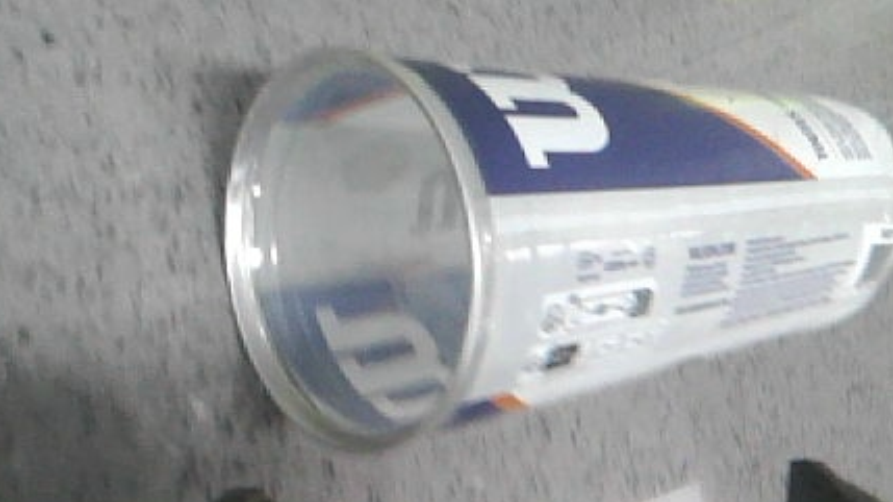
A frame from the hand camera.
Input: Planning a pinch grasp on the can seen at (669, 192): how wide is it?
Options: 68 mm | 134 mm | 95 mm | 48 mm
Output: 68 mm
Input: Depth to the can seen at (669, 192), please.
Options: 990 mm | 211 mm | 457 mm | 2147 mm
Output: 211 mm
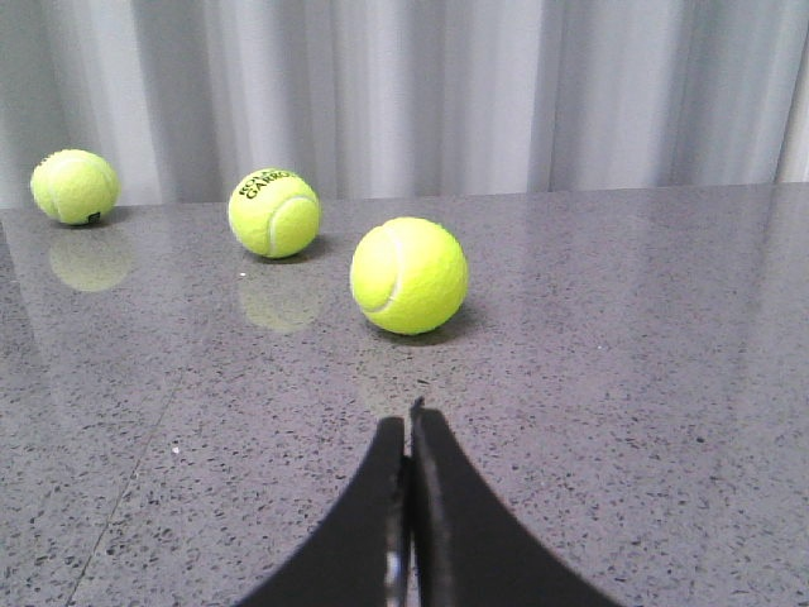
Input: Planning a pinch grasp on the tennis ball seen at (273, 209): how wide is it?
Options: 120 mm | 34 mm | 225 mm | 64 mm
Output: 64 mm
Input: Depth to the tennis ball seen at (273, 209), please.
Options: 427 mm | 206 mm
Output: 427 mm
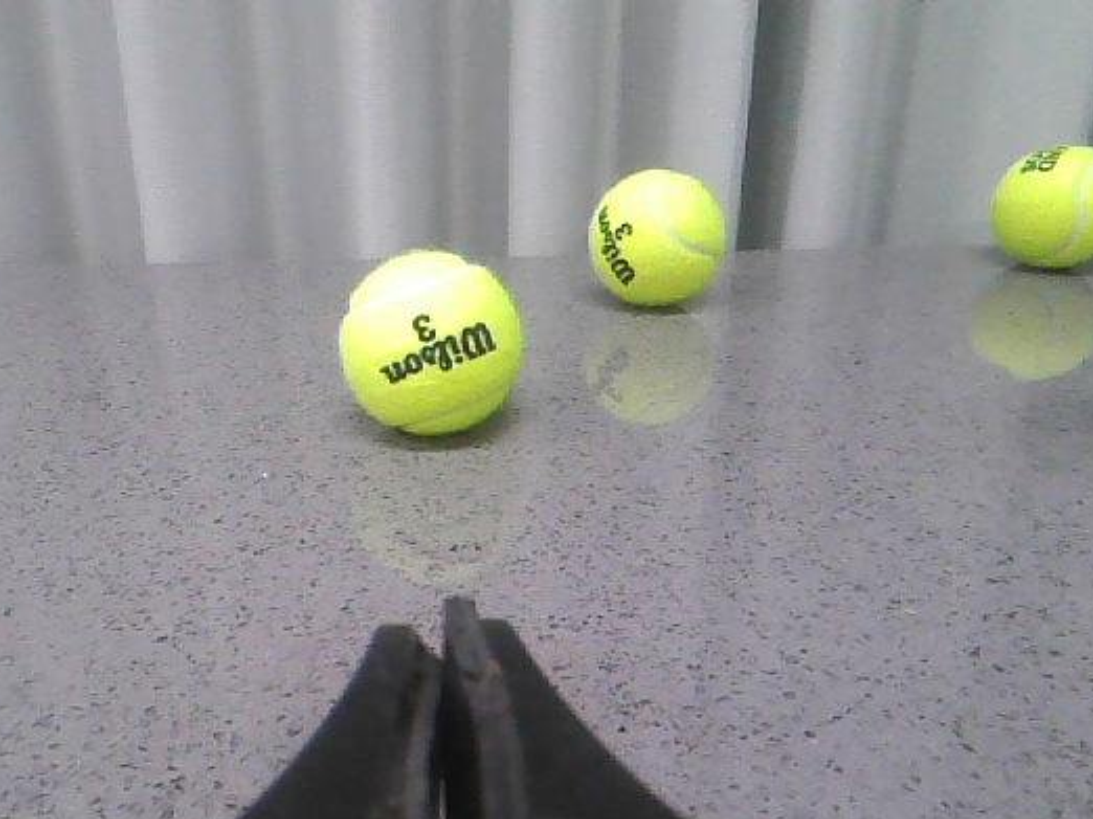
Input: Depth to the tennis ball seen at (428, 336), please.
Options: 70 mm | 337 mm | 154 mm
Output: 337 mm
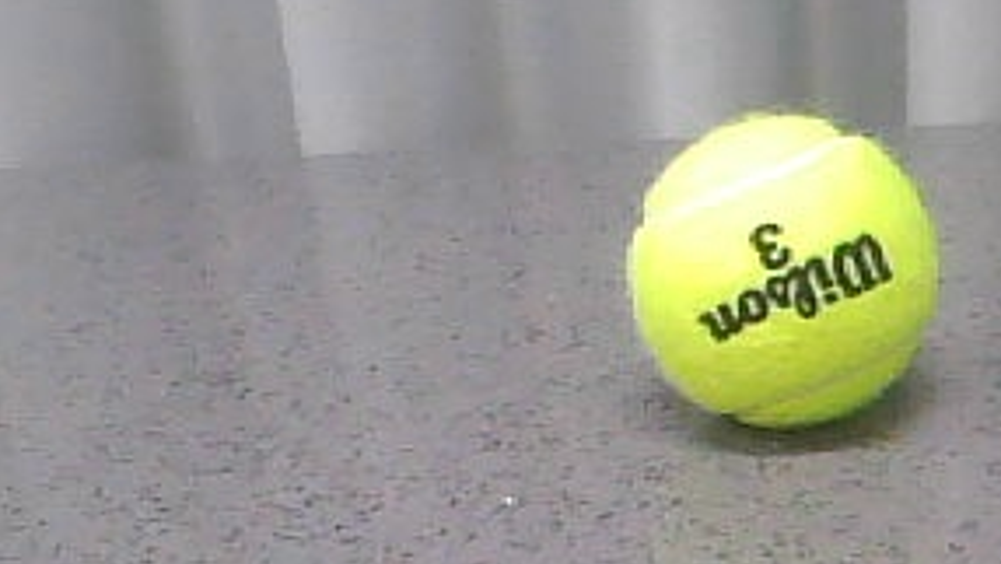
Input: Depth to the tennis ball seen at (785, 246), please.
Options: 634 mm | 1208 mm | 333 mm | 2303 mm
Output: 333 mm
